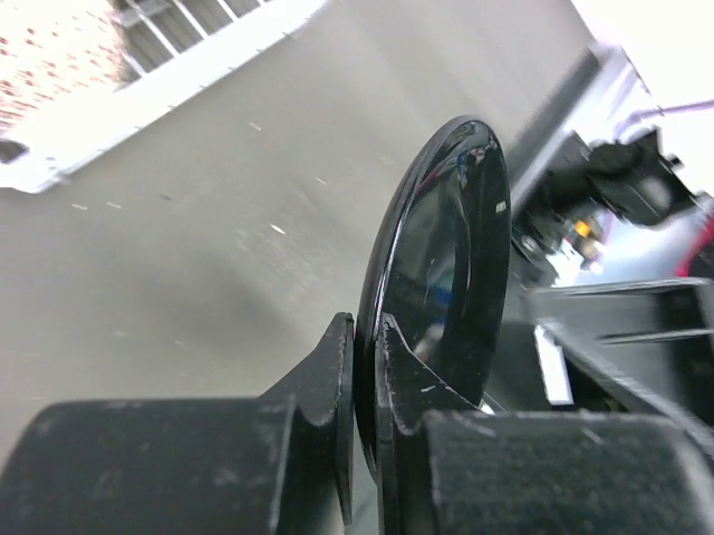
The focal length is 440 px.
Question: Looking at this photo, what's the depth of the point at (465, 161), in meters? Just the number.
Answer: 0.189

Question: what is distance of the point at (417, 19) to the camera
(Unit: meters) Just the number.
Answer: 0.470

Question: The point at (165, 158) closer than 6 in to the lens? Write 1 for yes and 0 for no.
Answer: 0

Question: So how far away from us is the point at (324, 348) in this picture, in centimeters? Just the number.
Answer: 10.9

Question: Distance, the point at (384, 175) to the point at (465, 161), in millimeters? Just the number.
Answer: 242

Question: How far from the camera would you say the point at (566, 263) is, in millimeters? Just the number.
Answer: 531

